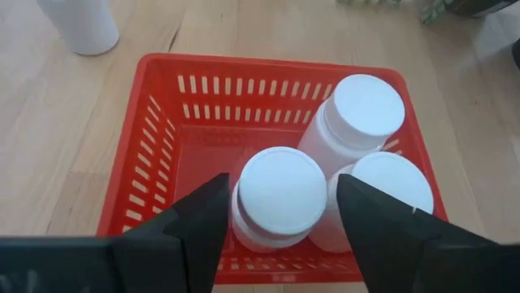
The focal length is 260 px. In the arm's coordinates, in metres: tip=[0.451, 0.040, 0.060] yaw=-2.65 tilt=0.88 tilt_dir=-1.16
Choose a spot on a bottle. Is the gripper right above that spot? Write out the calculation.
Bottle: at (358, 117)
Where the gripper would land: (284, 191)
Error right in the picture: about 0.037 m
Error up in the picture: about 0.038 m
Picture right, in the arm's axes = (cos(yaw), sin(yaw)) = (cos(-2.65), sin(-2.65)) = (-0.882, -0.472)
Picture up, in the arm's axes = (-sin(yaw), cos(yaw)) = (0.472, -0.882)
Move = error right * picture right + error up * picture up = 0.037 * (-0.882, -0.472) + 0.038 * (0.472, -0.882) = (-0.015, -0.051) m
Target = tip + move = (0.451, 0.040) + (-0.015, -0.051) = (0.436, -0.011) m
Distance to move = sqrt((-0.015)^2 + (-0.051)^2) = 0.053 m
Lined up (within 0.02 m)? 0.053 >= 0.02, so no
